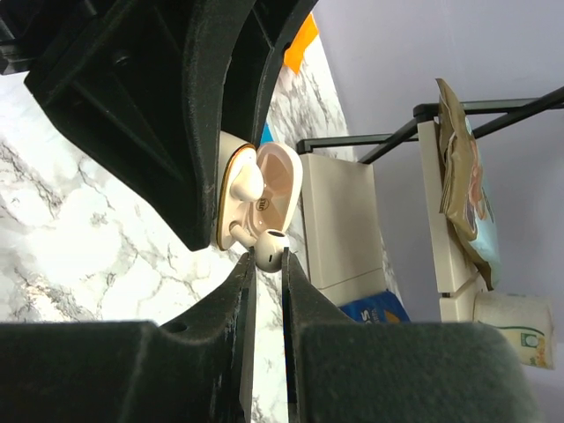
The image puts pixel column 30, row 57 at a depth of 4 in.
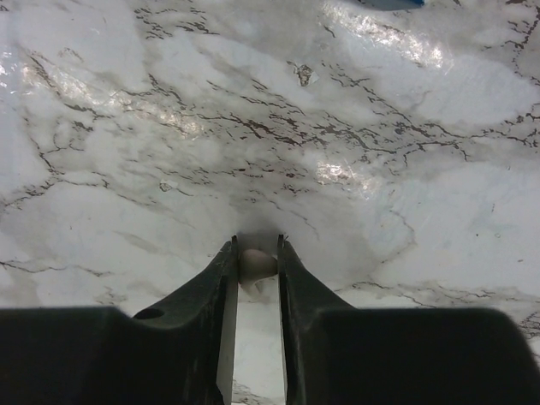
The image puts pixel column 512, row 291 at a depth of 6 in.
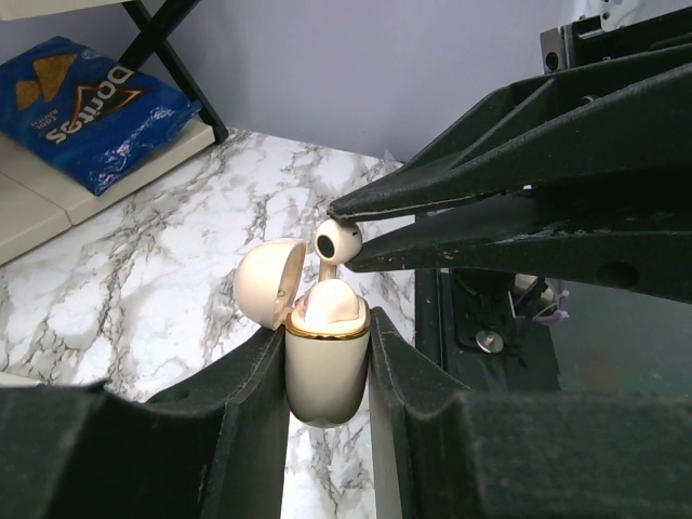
The image puts pixel column 559, row 77 at a depth of 5 in.
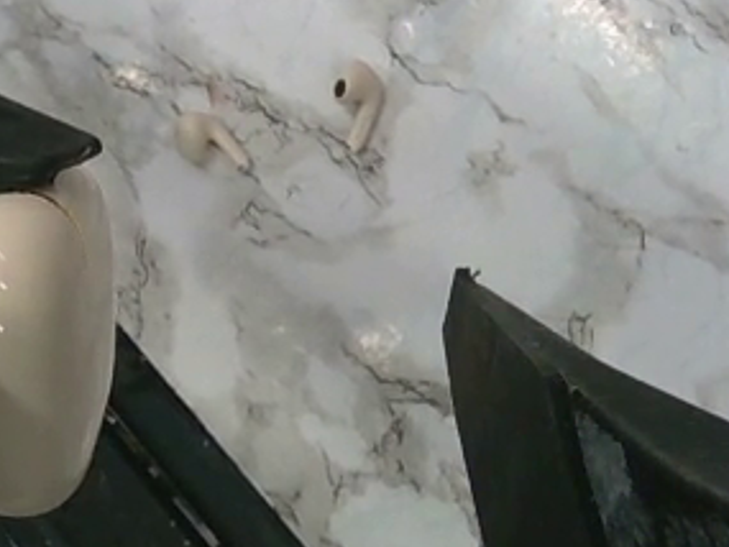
The image puts pixel column 300, row 297 at a depth of 14 in.
